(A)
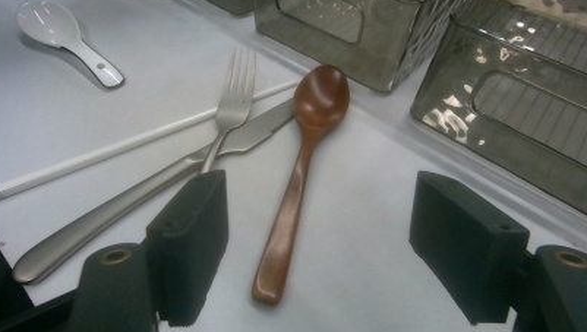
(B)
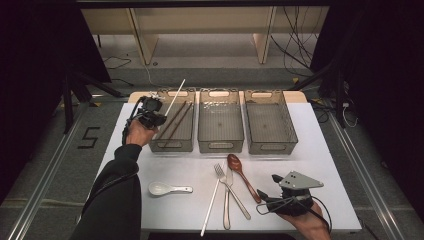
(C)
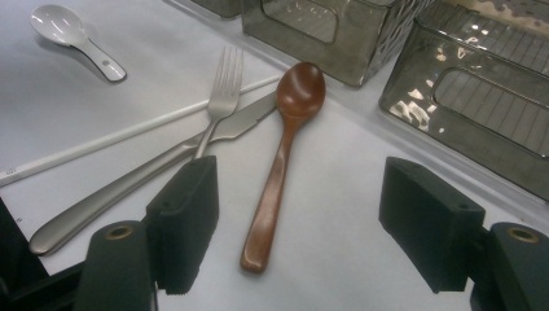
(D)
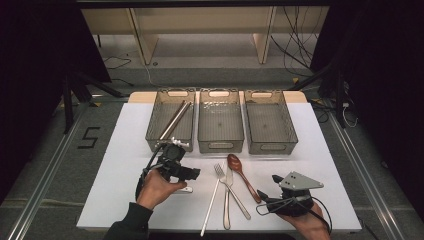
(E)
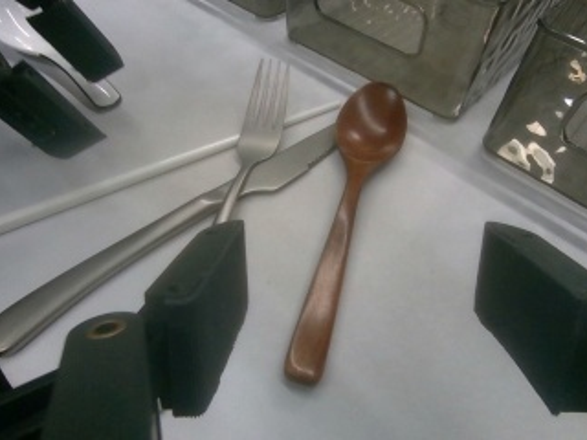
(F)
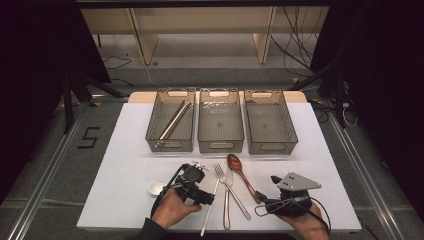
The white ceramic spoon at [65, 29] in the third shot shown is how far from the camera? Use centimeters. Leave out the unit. 28.0
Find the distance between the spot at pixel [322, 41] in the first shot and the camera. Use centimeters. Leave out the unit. 26.4
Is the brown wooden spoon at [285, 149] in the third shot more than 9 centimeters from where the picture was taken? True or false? true
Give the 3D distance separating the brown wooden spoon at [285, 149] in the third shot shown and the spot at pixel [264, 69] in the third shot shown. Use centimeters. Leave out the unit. 10.9
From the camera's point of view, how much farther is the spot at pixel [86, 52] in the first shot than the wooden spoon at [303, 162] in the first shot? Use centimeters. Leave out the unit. 6.2
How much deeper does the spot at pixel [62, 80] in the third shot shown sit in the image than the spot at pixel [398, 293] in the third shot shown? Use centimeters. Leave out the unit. 9.5
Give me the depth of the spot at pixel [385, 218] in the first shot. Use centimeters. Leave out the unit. 19.2
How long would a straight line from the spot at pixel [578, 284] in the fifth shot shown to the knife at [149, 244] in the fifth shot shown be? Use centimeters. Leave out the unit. 17.5
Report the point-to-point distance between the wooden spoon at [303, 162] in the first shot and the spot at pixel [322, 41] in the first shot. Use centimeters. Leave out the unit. 12.0
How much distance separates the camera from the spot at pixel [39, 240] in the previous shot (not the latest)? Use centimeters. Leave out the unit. 20.1
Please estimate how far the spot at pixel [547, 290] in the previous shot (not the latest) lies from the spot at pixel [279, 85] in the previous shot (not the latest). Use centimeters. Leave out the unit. 22.9
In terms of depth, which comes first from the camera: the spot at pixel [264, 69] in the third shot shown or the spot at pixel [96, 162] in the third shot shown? spot at pixel [96, 162] in the third shot shown
